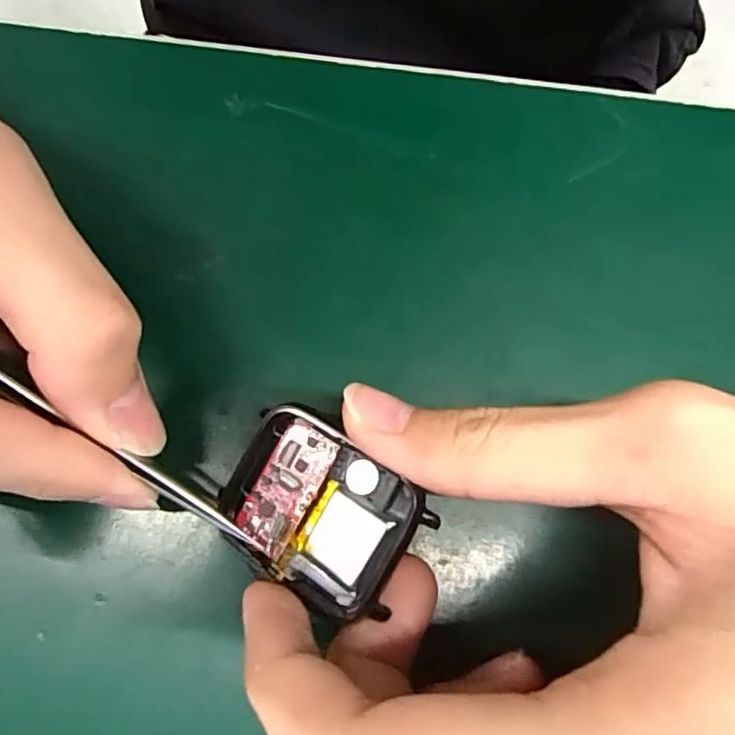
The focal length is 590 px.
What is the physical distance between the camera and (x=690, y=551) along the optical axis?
0.318 ft

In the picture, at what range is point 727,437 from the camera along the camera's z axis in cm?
10.1

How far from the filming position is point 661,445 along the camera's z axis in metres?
0.104

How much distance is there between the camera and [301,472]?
0.136 m

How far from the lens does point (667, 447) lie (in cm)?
10.3

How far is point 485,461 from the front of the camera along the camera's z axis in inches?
4.52

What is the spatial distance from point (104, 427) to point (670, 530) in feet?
0.359

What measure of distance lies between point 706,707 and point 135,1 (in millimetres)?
1480

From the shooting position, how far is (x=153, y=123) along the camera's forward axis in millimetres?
189

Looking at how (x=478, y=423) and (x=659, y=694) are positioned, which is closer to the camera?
(x=659, y=694)

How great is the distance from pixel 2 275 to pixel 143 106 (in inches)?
3.96

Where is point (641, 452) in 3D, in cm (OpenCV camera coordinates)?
(4.9, 1.5, 10.5)

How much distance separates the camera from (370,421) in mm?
125

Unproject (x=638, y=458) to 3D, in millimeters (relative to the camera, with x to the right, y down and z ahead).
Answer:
(48, 16, 105)

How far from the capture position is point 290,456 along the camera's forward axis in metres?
0.137

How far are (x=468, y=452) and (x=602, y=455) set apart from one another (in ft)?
0.081

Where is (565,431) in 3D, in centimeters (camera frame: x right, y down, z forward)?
(3.8, 1.2, 11.1)

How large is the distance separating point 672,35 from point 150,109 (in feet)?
1.137

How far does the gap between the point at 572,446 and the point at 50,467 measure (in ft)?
0.329

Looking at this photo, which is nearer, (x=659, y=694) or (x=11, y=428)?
(x=659, y=694)

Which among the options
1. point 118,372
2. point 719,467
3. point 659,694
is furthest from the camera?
point 118,372

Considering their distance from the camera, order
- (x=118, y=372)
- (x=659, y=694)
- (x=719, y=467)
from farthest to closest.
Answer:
(x=118, y=372) → (x=719, y=467) → (x=659, y=694)
